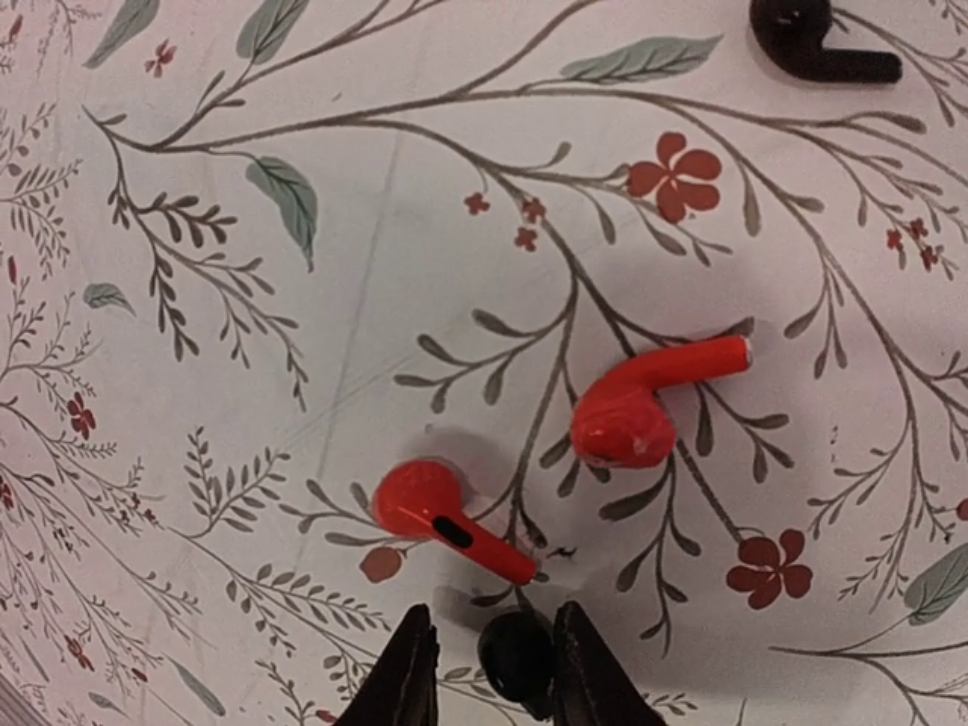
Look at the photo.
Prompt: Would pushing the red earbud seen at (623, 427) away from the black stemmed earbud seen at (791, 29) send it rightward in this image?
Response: no

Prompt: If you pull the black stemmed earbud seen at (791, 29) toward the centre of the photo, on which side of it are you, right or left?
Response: left

